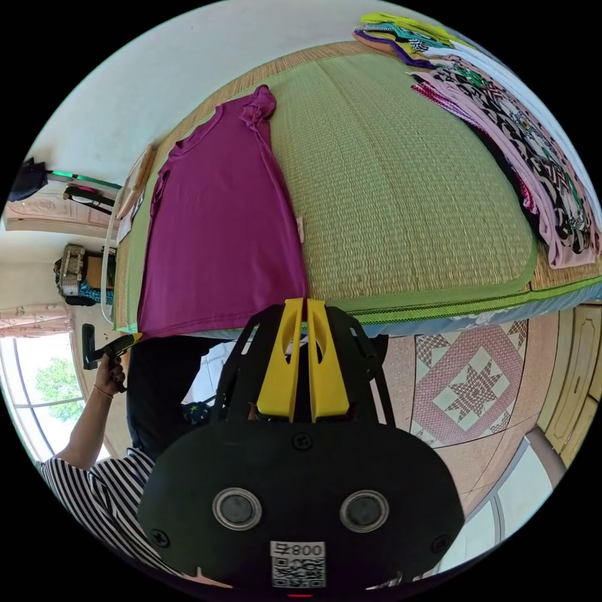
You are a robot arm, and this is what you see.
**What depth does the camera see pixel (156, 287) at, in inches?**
Maybe 13.5 inches.

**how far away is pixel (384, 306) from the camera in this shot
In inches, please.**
Pixel (384, 306) sits about 6.0 inches away.

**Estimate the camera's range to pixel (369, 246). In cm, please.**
Depth: 16.0 centimetres.

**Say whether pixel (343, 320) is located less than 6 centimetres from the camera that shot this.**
No.

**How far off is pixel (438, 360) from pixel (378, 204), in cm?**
That's roughly 66.0 centimetres.

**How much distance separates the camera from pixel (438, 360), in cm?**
Somewhere near 53.3 centimetres.

